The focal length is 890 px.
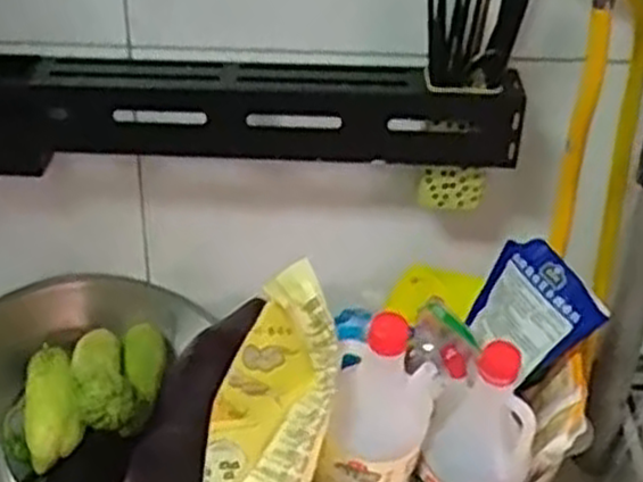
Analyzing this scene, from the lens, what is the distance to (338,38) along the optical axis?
1248 mm

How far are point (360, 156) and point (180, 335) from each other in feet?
0.875

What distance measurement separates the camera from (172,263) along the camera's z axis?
0.911 meters

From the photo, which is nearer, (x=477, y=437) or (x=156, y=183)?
(x=477, y=437)

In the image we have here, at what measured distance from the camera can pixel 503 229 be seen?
2.756 ft

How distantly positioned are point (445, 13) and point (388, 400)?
0.314 metres

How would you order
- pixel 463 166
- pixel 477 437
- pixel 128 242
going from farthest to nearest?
pixel 128 242, pixel 463 166, pixel 477 437

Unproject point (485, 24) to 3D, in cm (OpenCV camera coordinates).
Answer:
(13.5, -17.8, 73.6)

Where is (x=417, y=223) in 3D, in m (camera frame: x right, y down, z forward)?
(0.089, -0.016, 0.834)

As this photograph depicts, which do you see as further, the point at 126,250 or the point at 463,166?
the point at 126,250

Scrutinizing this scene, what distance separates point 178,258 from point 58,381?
0.189 m

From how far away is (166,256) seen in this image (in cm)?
90.3

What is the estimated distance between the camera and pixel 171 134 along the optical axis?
76.1cm

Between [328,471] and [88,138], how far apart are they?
0.353 meters

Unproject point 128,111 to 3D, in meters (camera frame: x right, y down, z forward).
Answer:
(-0.165, -0.110, 0.754)

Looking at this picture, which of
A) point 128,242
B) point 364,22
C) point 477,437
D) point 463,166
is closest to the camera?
point 477,437

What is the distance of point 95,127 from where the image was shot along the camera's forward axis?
2.502 feet

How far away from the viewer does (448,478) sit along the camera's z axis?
715mm

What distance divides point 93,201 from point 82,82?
0.382 feet

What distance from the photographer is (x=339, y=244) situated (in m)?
0.861

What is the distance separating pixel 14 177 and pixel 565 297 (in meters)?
0.494

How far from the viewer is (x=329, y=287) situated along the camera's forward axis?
2.949 feet
